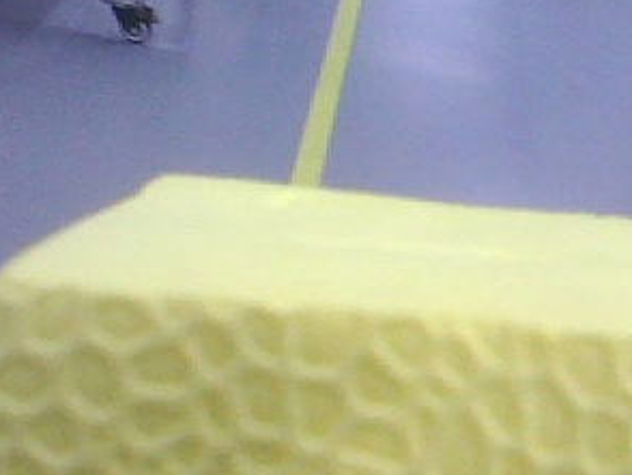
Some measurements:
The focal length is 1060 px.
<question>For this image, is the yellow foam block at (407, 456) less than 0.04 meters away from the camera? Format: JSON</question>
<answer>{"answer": false}</answer>
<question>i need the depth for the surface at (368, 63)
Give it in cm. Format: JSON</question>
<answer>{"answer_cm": 244.7}</answer>
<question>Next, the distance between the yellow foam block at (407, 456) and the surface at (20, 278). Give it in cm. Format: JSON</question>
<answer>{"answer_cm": 2.9}</answer>
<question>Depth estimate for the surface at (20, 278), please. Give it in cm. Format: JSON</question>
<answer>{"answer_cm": 7.4}</answer>
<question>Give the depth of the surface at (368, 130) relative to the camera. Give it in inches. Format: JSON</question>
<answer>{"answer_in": 86.9}</answer>
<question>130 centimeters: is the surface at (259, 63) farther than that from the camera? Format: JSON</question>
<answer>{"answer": true}</answer>
